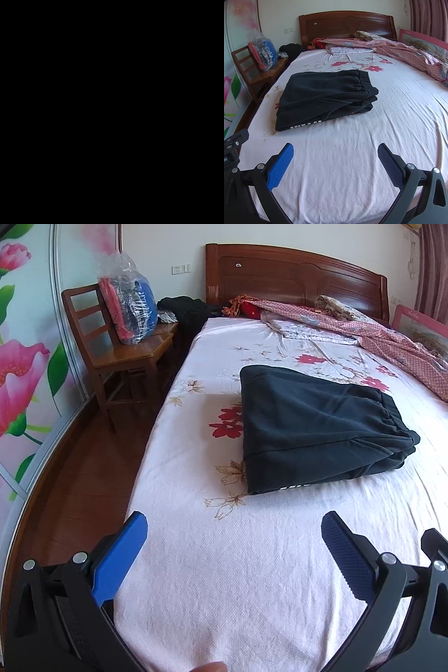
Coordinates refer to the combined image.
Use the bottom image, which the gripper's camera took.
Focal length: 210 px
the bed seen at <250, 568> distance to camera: 0.196 m
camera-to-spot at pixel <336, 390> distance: 0.348 m
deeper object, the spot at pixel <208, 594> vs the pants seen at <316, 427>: the pants seen at <316, 427>
